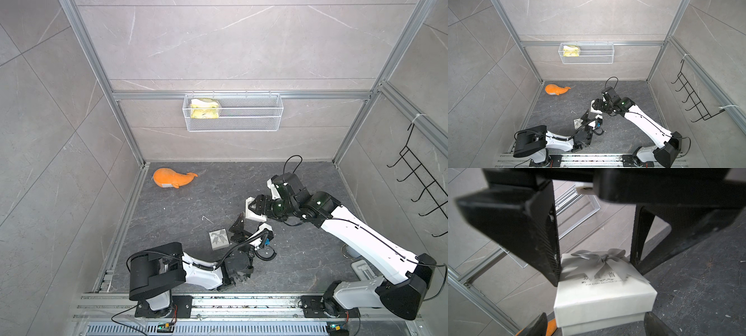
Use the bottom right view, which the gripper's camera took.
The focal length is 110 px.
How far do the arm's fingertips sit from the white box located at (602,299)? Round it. I estimate 1 in.
